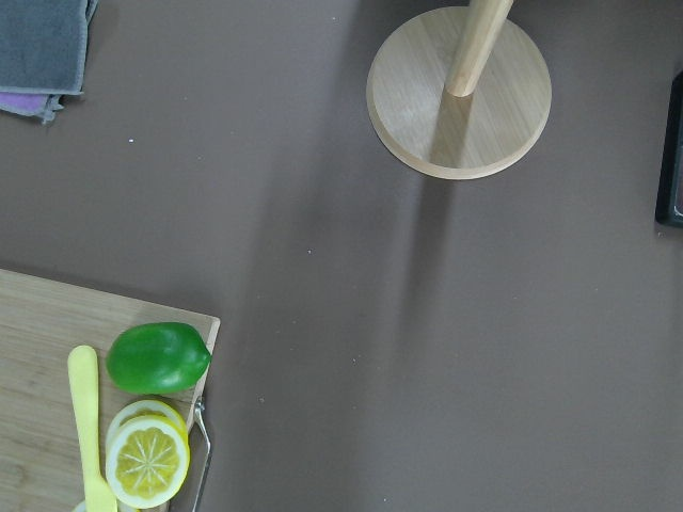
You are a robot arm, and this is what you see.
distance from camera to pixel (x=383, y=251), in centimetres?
The depth is 39.1 centimetres.
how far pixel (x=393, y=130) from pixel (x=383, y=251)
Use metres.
Just about 0.097 metres.
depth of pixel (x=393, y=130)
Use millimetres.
I'd estimate 396 millimetres.
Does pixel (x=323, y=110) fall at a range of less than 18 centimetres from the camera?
No
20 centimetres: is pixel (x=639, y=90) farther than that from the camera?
Yes
